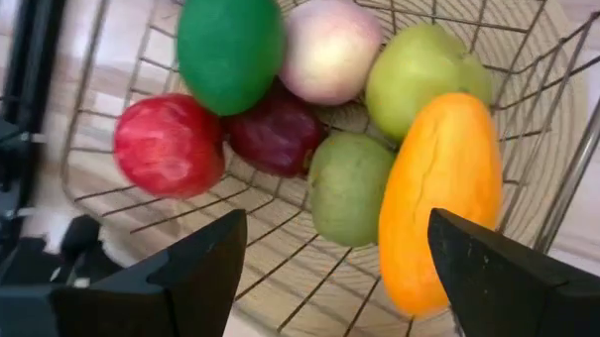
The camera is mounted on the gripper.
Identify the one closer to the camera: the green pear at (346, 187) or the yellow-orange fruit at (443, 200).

the yellow-orange fruit

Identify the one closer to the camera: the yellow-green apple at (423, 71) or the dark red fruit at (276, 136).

the yellow-green apple

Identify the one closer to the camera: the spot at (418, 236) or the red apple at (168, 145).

the spot at (418, 236)

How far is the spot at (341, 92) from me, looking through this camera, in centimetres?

~21.2 cm

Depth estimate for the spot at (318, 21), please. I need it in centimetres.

~20.3 cm

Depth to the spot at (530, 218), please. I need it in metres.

~0.212 m

